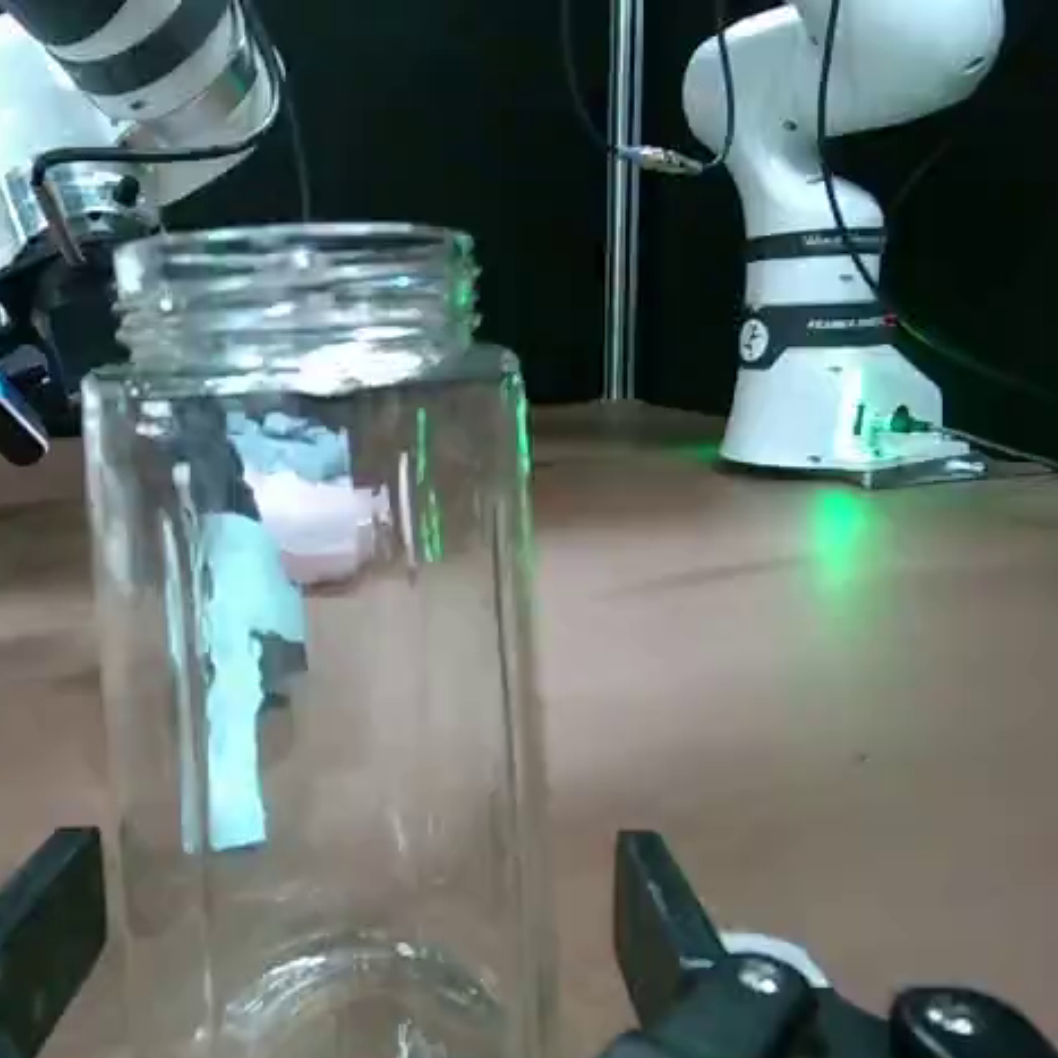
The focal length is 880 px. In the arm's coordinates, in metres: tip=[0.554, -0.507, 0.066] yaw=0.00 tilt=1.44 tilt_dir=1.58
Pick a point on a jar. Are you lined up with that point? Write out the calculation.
Jar: at (306, 655)
Going straight down, the gripper lands at: (365, 841)
Offset right in the image ≈ -0.003 m
Offset up in the image ≈ -0.022 m (measured in the arm's xy plane; from this camera angle, the point appears above the landing spot)
Image right, in the arm's axes = (cos(yaw), sin(yaw)) = (cos(0.00), sin(0.00)) = (1.000, 0.000)
Image up, in the arm's axes = (-sin(yaw), cos(yaw)) = (0.000, 1.000)
Move = offset right × image right + offset up × image up = -0.003 × (1.000, 0.000) + (-0.022) × (0.000, 1.000) = (-0.003, -0.022) m
Goal = tip + move = (0.554, -0.507) + (-0.003, -0.022) = (0.551, -0.529) m
Distance to move = √((-0.003)² + (-0.022)²) = 0.022 m
Lined up (within 0.02 m)? 0.022 ≥ 0.02, so no
